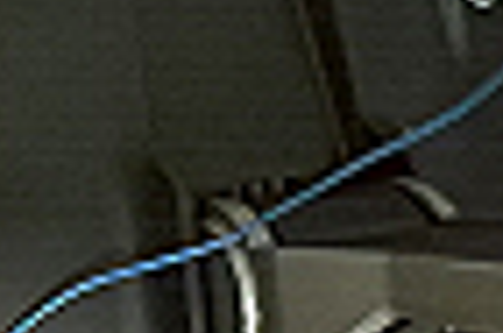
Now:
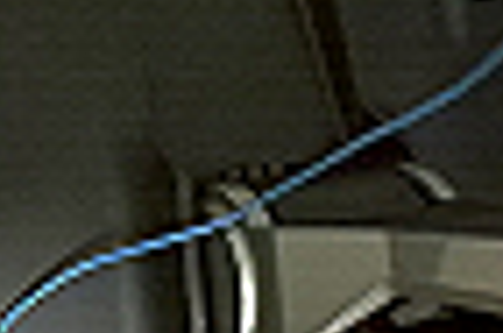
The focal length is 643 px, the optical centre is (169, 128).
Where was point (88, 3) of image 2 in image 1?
[88, 21]
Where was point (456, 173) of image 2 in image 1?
[458, 188]
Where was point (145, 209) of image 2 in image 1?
[146, 226]
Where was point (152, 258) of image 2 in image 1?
[150, 280]
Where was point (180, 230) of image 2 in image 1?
[177, 251]
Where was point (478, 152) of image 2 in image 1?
[480, 166]
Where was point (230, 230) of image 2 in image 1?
[230, 251]
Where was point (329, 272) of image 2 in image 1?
[331, 294]
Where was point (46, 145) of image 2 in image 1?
[46, 163]
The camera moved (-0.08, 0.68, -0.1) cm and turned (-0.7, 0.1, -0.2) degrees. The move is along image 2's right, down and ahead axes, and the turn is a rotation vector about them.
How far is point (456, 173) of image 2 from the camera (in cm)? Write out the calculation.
Match in image 1: (458, 188)
Lens distortion: small
Corrected for the turn = (458, 188) rotated by (0.7, -0.1, 0.2) degrees = (456, 181)
Shift in y = 181 − 173 = 8 px, too small to triangulate
Depth by eye ≈ 57.9 cm
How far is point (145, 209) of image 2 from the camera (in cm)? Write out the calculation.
Match in image 1: (146, 226)
Lens distortion: small
Corrected for the turn = (146, 226) rotated by (0.7, -0.1, 0.2) degrees = (145, 218)
Shift in y = 218 − 209 = 9 px, too small to triangulate
Depth by eye ≈ 44.3 cm
